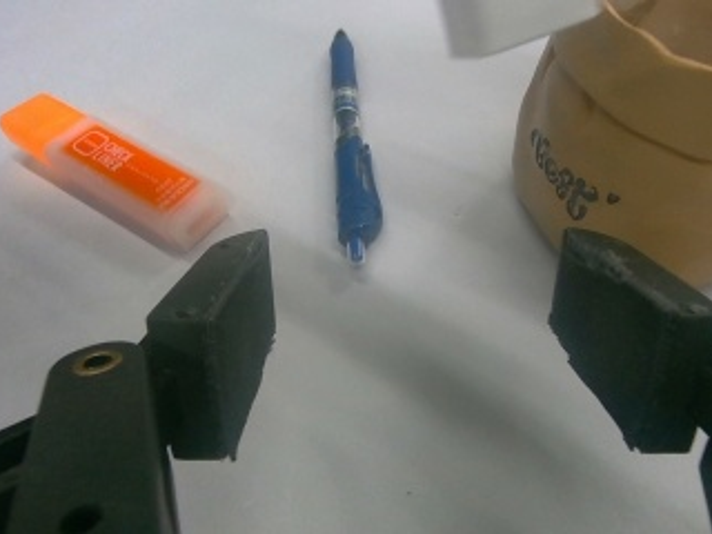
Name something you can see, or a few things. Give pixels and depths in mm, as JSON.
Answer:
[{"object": "blue pen", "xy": [352, 156], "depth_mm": 185}, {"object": "cup", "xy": [688, 143], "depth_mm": 95}, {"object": "orange block", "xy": [114, 167], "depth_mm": 187}]

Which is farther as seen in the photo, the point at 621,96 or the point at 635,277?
the point at 621,96

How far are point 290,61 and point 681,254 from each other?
0.202m

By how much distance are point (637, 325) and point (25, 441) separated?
0.090 meters

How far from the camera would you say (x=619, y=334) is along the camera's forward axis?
0.256ft

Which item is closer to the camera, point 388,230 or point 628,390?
point 628,390

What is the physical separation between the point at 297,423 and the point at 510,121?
14.7cm

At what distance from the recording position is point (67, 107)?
0.215 metres

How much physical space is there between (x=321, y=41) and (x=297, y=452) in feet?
0.690

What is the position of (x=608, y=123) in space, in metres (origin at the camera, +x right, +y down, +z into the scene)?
(0.058, -0.033, 0.108)

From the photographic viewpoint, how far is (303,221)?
180mm

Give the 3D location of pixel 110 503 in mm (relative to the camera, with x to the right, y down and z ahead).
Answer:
(-24, 23, 49)

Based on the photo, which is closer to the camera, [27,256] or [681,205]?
[681,205]

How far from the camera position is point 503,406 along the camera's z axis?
13.0 cm

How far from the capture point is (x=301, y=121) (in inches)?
8.55

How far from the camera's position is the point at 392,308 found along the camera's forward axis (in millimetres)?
153

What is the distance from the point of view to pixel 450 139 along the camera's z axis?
19.7 cm

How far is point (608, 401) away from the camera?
8.2cm
